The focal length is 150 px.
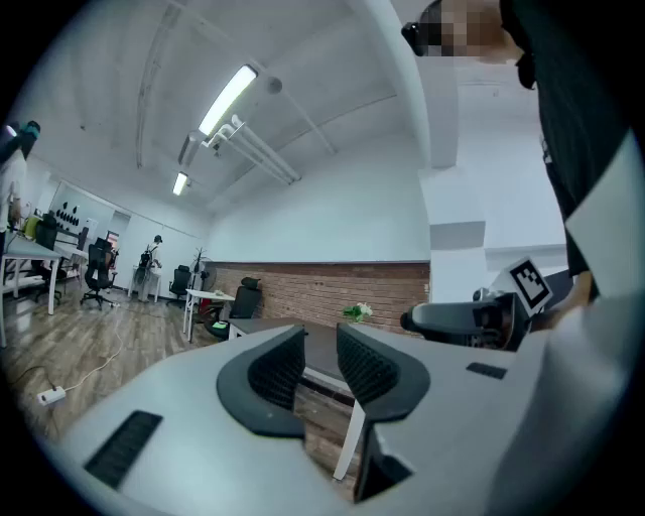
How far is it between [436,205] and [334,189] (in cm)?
121.8

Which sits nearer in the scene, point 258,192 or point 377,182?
point 377,182

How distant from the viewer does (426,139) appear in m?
0.860

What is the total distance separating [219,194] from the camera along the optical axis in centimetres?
351.8

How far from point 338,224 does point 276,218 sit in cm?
116.2

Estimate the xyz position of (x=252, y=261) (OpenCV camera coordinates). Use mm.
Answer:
(-1120, 128, 2411)

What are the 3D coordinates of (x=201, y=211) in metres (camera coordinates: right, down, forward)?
(-3.992, -1.439, 4.273)

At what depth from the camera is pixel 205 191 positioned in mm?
3435

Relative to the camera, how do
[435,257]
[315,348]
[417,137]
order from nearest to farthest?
[315,348] → [435,257] → [417,137]

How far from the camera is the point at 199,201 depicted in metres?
3.924

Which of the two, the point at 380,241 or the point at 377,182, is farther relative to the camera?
the point at 377,182

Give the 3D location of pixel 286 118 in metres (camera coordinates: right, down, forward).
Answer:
(-0.470, -1.924, 1.714)

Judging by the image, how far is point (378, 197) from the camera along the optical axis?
57.39 inches

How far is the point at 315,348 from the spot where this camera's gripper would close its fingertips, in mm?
929

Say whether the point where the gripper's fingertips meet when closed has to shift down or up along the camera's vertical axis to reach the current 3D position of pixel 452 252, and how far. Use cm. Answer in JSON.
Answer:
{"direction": "up", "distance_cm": 6.4}

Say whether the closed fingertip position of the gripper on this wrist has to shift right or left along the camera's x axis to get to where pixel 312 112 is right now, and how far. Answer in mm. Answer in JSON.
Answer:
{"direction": "left", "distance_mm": 97}

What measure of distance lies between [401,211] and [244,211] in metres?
3.183

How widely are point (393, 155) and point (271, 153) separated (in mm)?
1598

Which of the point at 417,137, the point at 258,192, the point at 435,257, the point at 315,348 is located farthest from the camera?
the point at 258,192

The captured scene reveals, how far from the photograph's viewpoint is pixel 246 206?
127.21 inches

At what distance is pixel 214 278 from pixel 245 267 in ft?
5.581

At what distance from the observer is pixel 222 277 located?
129.08 inches

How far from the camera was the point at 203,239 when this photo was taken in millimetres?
4349

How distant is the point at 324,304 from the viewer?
1.610m

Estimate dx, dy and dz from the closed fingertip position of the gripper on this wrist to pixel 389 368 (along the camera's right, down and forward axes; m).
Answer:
(0.023, -0.001, -0.054)

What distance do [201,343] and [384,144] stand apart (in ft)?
12.631

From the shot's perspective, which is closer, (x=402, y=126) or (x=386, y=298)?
(x=386, y=298)
